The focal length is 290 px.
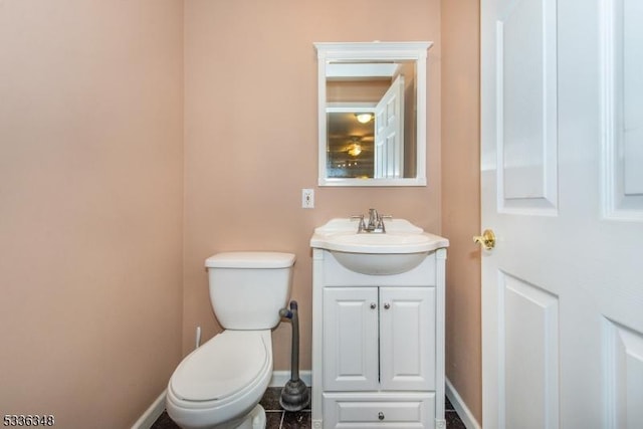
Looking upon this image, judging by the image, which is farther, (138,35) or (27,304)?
(138,35)

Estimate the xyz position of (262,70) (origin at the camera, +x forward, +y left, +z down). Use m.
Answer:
(1.67, 0.34, -0.84)

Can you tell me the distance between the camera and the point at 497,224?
2.64 feet

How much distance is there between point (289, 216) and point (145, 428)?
1.21 meters

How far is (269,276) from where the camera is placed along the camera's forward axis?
4.83 feet

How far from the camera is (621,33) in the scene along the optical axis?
0.46 meters

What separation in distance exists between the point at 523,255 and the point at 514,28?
0.58 meters

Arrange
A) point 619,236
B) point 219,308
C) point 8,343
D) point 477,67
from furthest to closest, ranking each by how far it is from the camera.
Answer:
point 219,308, point 477,67, point 8,343, point 619,236

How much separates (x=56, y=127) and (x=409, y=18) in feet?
5.79

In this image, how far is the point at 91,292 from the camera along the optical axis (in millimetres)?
1040

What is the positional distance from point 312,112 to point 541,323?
1.44m

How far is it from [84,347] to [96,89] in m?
0.93

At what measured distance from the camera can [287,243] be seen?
1.68 metres

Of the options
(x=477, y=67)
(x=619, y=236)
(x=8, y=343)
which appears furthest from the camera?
(x=477, y=67)

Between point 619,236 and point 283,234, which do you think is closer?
point 619,236

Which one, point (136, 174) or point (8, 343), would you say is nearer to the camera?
point (8, 343)

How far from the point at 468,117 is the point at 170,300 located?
1787 millimetres

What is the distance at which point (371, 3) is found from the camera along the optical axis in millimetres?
1652

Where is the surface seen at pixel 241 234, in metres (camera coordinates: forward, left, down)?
(1.68, 0.47, 0.12)

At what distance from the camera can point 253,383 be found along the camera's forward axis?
1.06 m

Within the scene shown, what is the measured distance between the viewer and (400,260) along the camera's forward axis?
1.18m

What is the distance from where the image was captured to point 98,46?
3.49 feet

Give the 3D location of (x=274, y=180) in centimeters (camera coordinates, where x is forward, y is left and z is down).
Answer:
(168, 27, -20)
